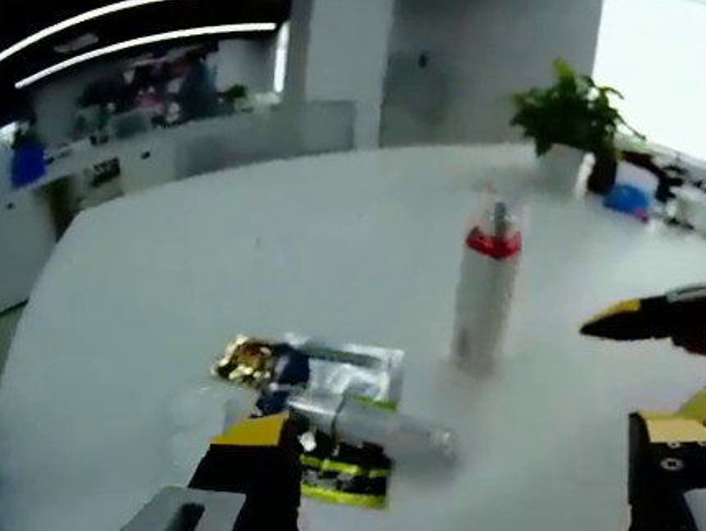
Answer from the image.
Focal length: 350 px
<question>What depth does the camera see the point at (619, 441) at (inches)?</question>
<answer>7.8 inches</answer>
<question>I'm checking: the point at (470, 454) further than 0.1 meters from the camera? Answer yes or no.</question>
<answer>yes</answer>
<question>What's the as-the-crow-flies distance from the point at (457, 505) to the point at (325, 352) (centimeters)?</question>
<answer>18.3 centimeters</answer>
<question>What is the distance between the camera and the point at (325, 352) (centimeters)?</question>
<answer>32.8 centimeters</answer>
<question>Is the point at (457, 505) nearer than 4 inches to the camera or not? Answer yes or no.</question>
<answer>no</answer>
